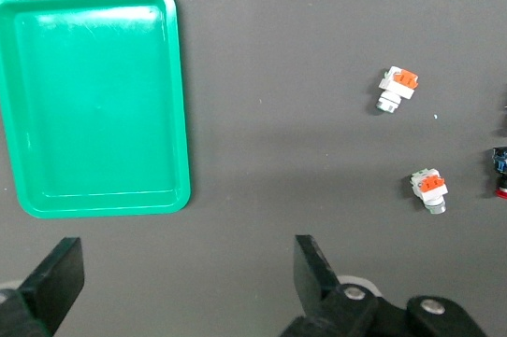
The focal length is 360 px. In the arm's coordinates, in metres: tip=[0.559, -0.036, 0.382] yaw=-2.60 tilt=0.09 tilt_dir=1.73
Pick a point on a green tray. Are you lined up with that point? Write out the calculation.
Green tray: at (178, 97)
Going straight down, the gripper lands at: (214, 120)
Error right in the picture ≈ -0.048 m
Error up in the picture ≈ 0.038 m
Picture right, in the arm's axes = (cos(yaw), sin(yaw)) = (cos(-2.60), sin(-2.60)) = (-0.857, -0.516)
Picture up, in the arm's axes = (-sin(yaw), cos(yaw)) = (0.516, -0.857)
Move = error right × picture right + error up × picture up = -0.048 × (-0.857, -0.516) + 0.038 × (0.516, -0.857) = (0.061, -0.008) m
New position = tip + move = (0.559, -0.036) + (0.061, -0.008) = (0.620, -0.044) m
Length of the move = √(0.061² + (-0.008)²) = 0.062 m
Lined up (within 0.02 m)? 0.062 ≥ 0.02, so no
